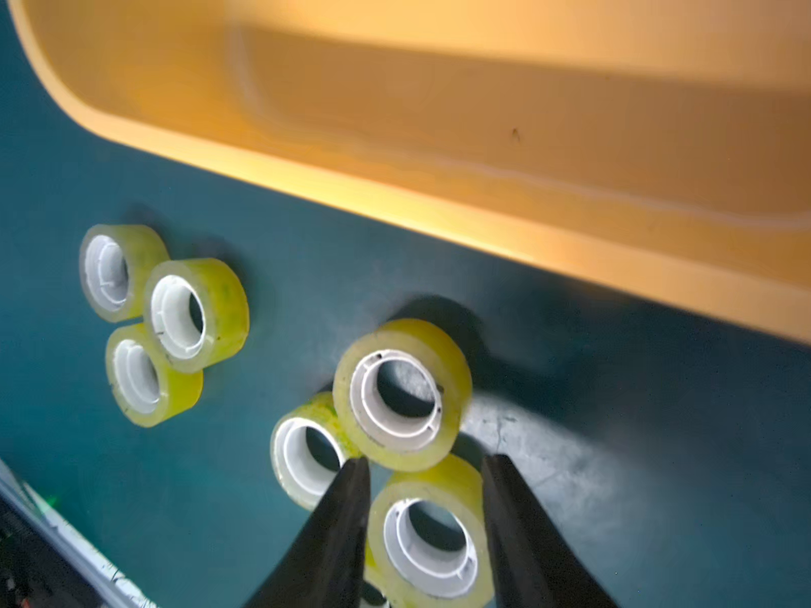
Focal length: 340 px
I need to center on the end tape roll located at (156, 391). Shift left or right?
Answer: Left.
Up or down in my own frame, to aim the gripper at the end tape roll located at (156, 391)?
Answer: Down.
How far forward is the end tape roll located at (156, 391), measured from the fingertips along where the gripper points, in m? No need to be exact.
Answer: 0.07 meters.
